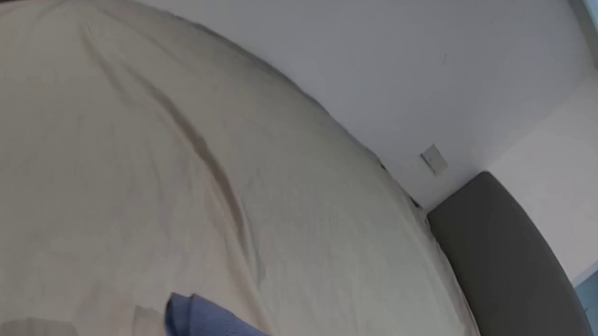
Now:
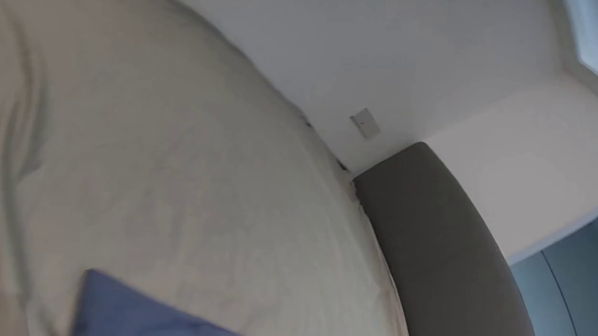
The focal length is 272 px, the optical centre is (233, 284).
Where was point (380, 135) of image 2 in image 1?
[448, 170]
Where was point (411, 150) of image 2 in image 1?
[477, 180]
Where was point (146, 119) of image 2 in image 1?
[303, 213]
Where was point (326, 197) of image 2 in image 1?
[415, 246]
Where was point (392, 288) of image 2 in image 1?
[472, 323]
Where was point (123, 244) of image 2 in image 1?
out of view
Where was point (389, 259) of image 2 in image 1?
[468, 293]
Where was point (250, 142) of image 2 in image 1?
[361, 212]
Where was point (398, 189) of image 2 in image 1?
[470, 221]
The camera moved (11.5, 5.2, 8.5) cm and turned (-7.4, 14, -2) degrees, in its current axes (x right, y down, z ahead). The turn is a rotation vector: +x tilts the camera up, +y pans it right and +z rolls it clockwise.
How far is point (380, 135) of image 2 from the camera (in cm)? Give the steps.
Same point in image 1: (448, 170)
Lens distortion: too large to triangulate
Depth ≈ 120.1 cm
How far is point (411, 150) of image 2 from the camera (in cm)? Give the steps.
Same point in image 1: (477, 180)
Lens distortion: too large to triangulate
Depth ≈ 116.3 cm
